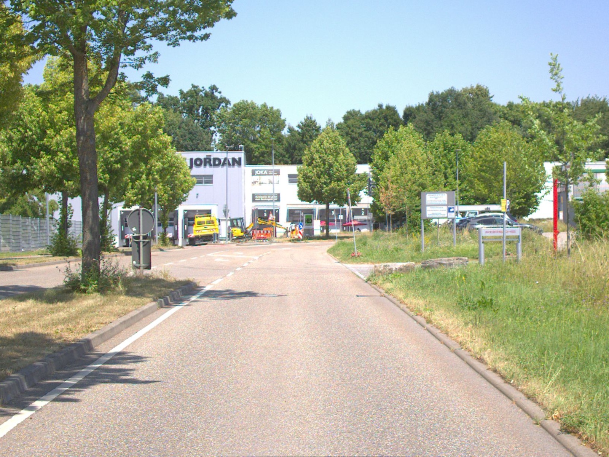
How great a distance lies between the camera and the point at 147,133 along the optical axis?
64.3 metres

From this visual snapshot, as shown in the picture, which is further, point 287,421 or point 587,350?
point 587,350

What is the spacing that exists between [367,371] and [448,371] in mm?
788

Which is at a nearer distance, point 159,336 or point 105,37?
point 159,336

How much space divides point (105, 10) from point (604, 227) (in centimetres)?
2000

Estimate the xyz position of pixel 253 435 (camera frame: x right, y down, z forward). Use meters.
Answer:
(-0.35, 1.42, 9.00)

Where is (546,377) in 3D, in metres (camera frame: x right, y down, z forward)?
(2.05, 1.25, 11.02)

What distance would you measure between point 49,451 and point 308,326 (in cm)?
963

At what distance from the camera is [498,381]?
38.1ft

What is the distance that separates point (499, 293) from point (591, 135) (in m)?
5.65

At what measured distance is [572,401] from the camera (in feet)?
32.3

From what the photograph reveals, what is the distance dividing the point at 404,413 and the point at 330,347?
528 centimetres

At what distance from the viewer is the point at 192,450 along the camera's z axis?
836 cm

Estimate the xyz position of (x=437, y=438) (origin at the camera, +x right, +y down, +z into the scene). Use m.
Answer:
(0.90, 1.42, 8.88)

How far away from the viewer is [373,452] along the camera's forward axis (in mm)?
8351

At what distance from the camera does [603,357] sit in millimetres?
11187

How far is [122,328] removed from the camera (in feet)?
53.7

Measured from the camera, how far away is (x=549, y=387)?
10.6 meters

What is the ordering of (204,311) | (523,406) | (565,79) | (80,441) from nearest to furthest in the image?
1. (80,441)
2. (523,406)
3. (204,311)
4. (565,79)

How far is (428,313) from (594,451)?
11140 mm

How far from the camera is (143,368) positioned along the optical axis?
12883 millimetres

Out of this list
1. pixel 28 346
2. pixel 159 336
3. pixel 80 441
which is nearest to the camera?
pixel 80 441

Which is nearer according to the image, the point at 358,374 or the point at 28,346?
the point at 358,374
